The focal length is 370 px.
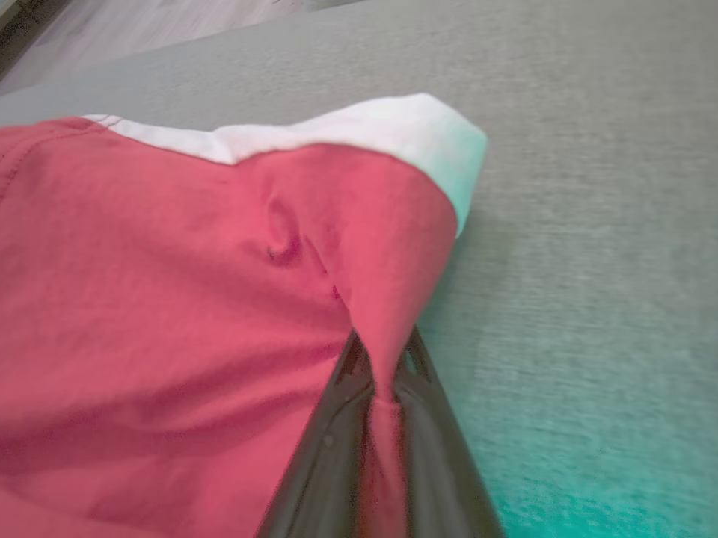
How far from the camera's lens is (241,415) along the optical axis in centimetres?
9.5

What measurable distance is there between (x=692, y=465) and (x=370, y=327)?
0.077 meters

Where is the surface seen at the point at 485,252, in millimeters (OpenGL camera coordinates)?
(38, 5, -108)

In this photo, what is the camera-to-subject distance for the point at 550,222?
10.7 centimetres

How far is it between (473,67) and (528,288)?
10.3cm

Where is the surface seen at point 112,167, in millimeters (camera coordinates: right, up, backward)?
(-91, 37, -142)

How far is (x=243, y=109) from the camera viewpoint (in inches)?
7.44

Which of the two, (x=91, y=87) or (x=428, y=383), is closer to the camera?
(x=428, y=383)

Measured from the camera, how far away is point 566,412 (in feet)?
0.271

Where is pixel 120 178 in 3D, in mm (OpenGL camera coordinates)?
(-85, 32, -137)

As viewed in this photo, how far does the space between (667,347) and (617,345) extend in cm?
1.1

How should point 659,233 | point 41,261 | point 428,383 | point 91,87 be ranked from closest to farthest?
point 428,383
point 659,233
point 41,261
point 91,87

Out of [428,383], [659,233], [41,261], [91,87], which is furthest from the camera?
[91,87]

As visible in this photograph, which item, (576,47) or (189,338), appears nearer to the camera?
(189,338)

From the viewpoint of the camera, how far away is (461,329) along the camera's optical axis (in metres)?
0.100

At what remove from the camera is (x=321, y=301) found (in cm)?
10.0

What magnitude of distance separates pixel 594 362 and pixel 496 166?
0.069 m

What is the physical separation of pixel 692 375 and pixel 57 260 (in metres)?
0.191

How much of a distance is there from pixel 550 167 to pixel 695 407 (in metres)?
0.077

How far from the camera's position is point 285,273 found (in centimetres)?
10.7

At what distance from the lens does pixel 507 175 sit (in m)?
0.119

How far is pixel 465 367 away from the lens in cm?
9.5

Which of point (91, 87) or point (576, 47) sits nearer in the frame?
point (576, 47)
